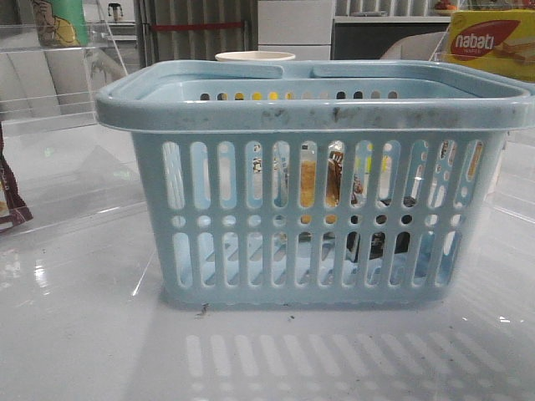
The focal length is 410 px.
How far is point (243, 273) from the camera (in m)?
0.33
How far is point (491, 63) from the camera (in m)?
0.60
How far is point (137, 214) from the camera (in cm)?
52.2
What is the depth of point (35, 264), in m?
0.42
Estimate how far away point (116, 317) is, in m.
0.35
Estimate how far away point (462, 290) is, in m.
0.38
